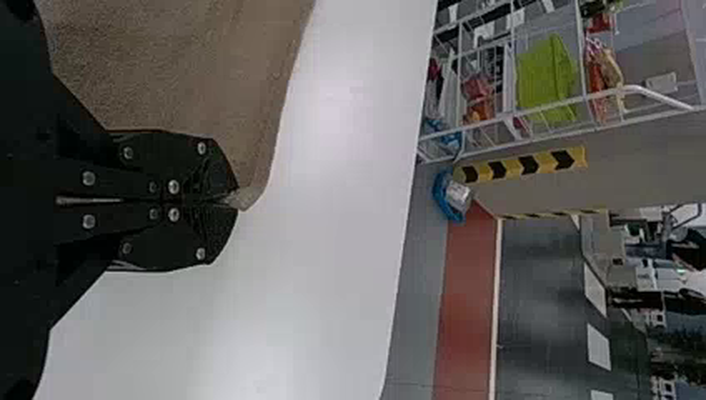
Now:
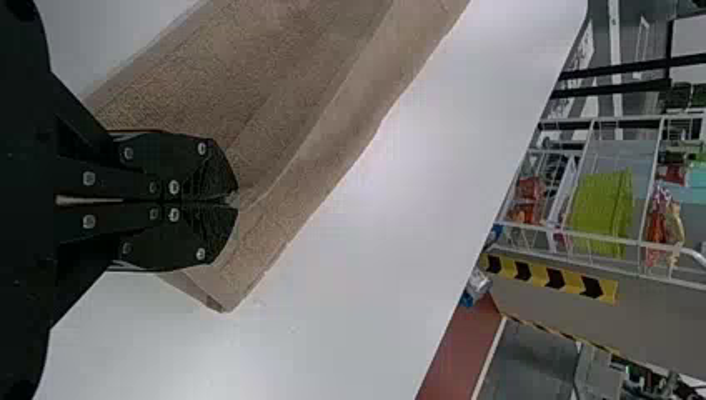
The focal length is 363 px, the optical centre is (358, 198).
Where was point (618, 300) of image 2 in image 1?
[589, 161]
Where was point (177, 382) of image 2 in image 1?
[119, 323]
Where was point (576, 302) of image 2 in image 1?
[555, 179]
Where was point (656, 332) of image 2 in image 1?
[631, 177]
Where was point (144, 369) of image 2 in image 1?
[74, 318]
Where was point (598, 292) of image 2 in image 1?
[569, 161]
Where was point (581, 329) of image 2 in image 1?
[568, 201]
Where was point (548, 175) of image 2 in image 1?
[492, 72]
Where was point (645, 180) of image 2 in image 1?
[575, 38]
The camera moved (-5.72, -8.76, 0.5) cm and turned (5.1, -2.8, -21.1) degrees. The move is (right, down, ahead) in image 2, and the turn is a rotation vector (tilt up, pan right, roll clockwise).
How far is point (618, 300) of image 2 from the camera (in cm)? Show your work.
In image 1: (589, 161)
Lens distortion: small
Without the rotation = (589, 161) rotated by (-5.1, 2.8, 21.1) degrees = (607, 284)
Disparity in y = 284 − 300 = -16 px
Pixels from centre = 284 − 198 = 86 px
Depth = (focal length × move down − pixels from centre × move ahead) / disparity = (363 × (-8.76) − 86 × 0.5) / (-16) = (-3179.88 − 43) / (-16) = -3222.88 / (-16) = 201.4 cm
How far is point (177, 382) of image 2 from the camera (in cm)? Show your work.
In image 1: (119, 323)
Lens distortion: small
Without the rotation = (119, 323) rotated by (-5.1, 2.8, 21.1) degrees = (104, 263)
Disparity in y = 263 − 382 = -119 px
Pixels from centre = 263 − 198 = 65 px
Depth = (focal length × move down − pixels from centre × move ahead) / disparity = (363 × (-8.76) − 65 × 0.5) / (-119) = (-3179.88 − 32.5) / (-119) = -3212.38 / (-119) = 27.0 cm
